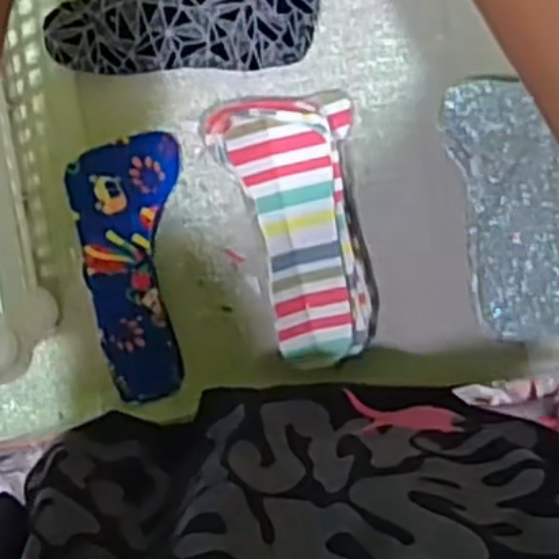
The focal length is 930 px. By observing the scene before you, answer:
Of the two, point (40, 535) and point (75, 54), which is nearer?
point (40, 535)

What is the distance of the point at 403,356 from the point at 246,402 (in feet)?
0.624

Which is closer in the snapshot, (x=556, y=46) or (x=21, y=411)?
(x=556, y=46)

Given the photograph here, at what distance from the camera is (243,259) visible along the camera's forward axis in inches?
25.19

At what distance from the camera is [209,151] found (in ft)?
2.064

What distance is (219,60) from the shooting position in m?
0.617

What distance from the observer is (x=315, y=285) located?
2.053 ft

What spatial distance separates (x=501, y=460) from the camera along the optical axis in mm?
420

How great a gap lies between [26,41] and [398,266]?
0.299m

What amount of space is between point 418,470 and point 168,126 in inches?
12.62

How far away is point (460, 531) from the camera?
337mm

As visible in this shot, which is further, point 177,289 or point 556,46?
point 177,289

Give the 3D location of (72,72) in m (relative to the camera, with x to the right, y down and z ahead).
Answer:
(-0.140, -0.140, 0.616)

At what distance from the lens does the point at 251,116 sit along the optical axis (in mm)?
602

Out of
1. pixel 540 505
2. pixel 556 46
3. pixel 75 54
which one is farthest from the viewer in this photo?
pixel 75 54

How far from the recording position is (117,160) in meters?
0.624

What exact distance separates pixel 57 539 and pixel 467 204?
38.0cm

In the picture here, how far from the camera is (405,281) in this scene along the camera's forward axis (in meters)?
0.661

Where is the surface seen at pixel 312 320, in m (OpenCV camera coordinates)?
(0.022, 0.028, 0.627)

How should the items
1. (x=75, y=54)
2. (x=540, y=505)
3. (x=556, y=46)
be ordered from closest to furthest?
(x=540, y=505)
(x=556, y=46)
(x=75, y=54)

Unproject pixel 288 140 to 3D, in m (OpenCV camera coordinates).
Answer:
(0.006, -0.091, 0.608)

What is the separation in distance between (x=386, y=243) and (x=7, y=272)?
0.276m

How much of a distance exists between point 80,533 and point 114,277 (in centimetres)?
26.9
